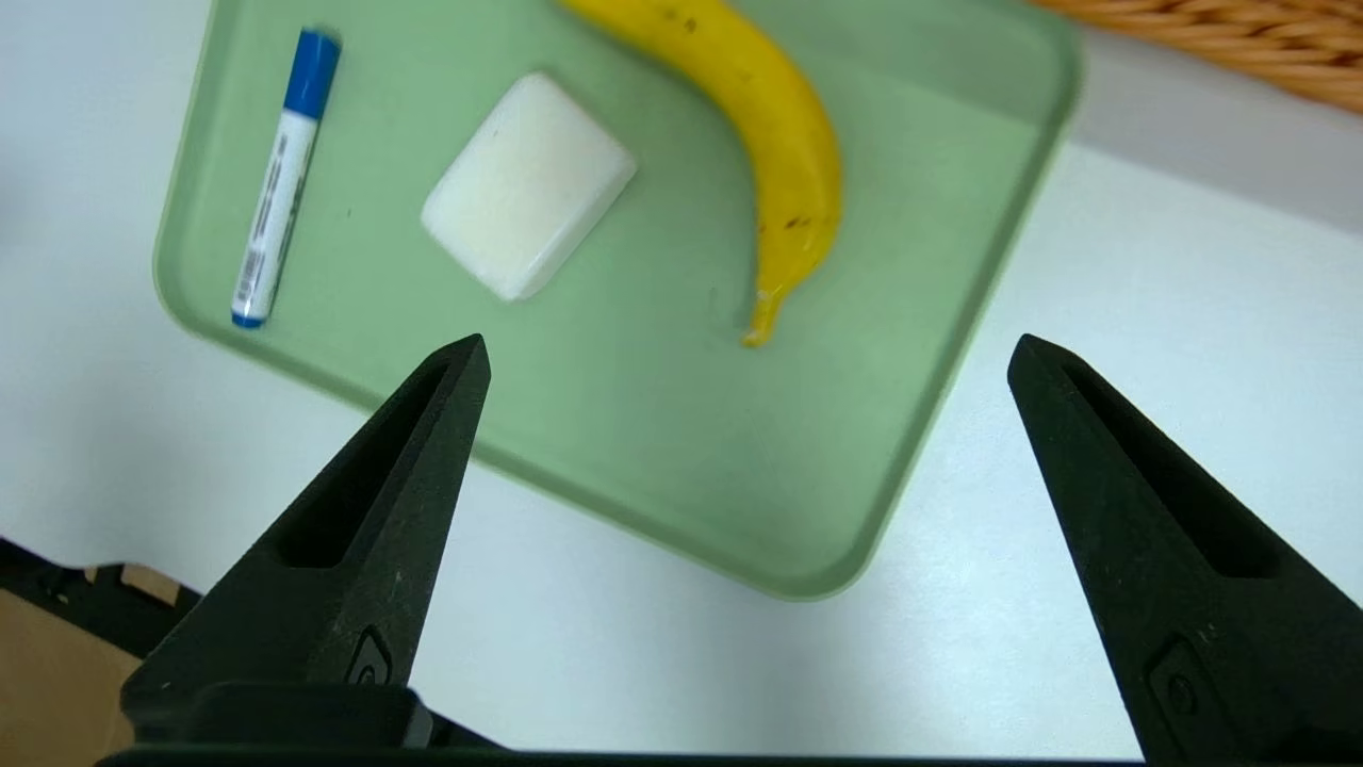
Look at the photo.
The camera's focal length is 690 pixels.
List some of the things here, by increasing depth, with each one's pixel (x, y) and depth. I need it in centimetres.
1. yellow banana: [787, 134], 26.4 cm
2. white block: [538, 174], 28.9 cm
3. blue marker: [314, 63], 31.4 cm
4. green tray: [626, 391], 32.1 cm

